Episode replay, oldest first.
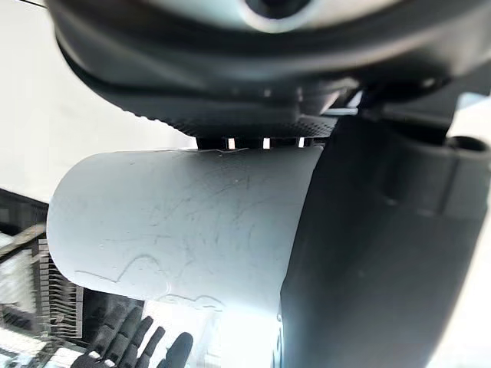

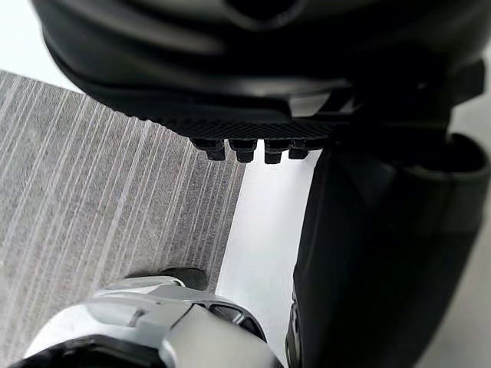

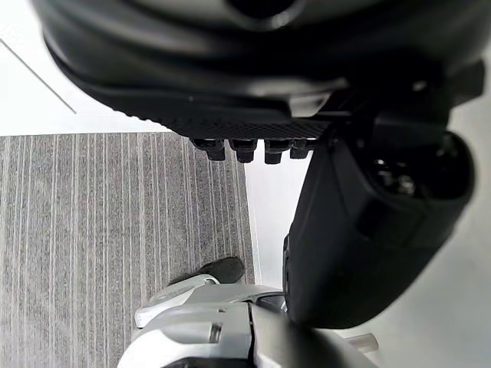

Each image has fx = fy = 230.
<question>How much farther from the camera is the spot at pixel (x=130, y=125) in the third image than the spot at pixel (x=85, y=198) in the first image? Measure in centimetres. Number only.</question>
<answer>49.6</answer>
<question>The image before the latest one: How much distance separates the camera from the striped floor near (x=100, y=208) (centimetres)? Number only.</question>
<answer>54.4</answer>
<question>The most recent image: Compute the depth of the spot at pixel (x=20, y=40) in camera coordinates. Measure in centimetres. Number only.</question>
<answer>32.6</answer>
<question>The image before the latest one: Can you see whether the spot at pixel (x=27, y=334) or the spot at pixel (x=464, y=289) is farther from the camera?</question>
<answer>spot at pixel (x=27, y=334)</answer>
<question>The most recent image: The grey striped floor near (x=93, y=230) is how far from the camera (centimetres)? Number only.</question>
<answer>55.8</answer>
